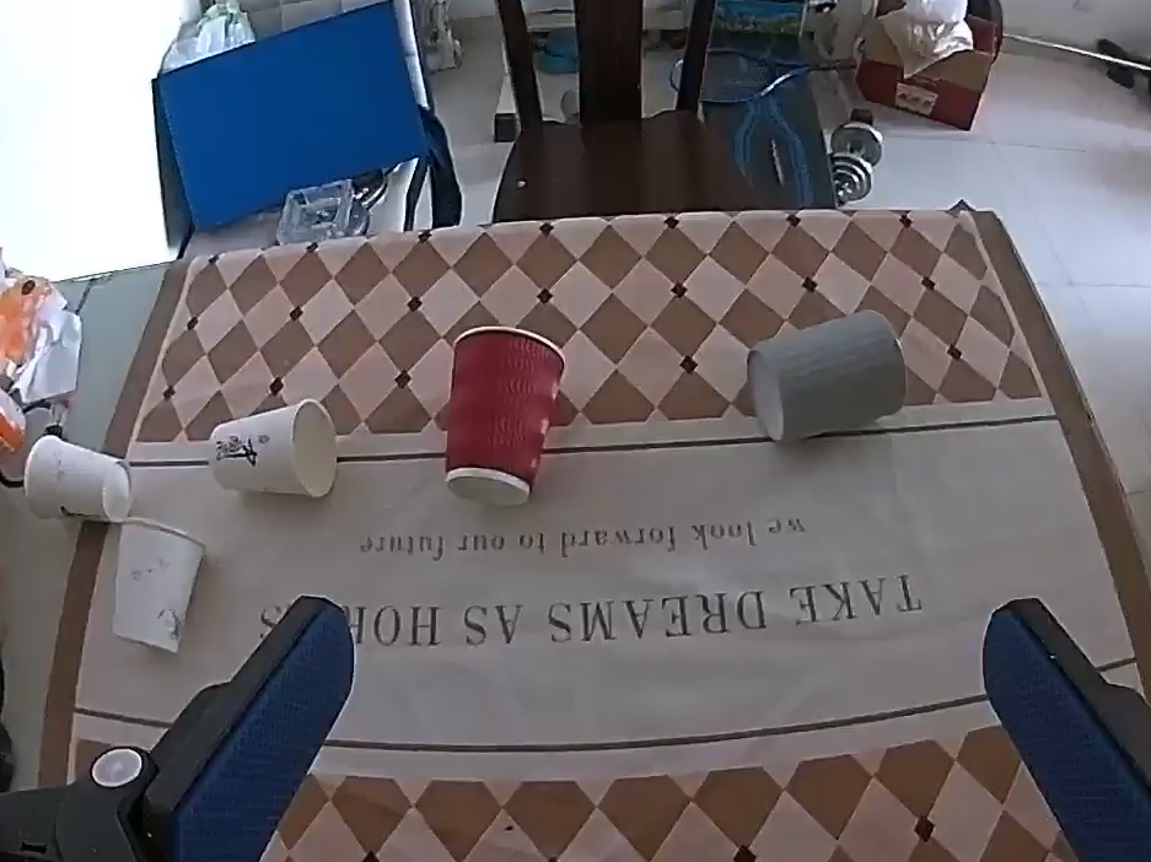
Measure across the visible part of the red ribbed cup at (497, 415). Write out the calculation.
Physical size ≈ 7.5 cm
Edge pixels: (447, 408), (551, 423)
Size in the image = √((551 - 447)² + (423 - 408)²) = 105 px
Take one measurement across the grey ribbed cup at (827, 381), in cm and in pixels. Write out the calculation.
Physical size ≈ 7.9 cm
Edge pixels: (813, 328), (841, 429)
Size in the image = √((841 - 813)² + (429 - 328)²) = 105 px
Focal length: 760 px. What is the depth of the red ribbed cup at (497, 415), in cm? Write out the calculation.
Depth = focal length · physical size / size in the image = 760 · 7.5 / 105 = 54.3 cm
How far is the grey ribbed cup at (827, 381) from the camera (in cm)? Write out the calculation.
Depth = focal length · physical size / size in the image = 760 · 7.9 / 105 = 57.2 cm
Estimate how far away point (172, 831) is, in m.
0.059
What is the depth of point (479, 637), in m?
0.493
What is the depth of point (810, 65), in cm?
195.0
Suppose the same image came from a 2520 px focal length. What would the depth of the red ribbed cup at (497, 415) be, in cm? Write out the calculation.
Depth = focal length · physical size / size in the image = 2520 · 7.5 / 105 = 180.0 cm
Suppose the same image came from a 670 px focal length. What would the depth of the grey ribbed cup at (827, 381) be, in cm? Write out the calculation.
Depth = focal length · physical size / size in the image = 670 · 7.9 / 105 = 50.4 cm
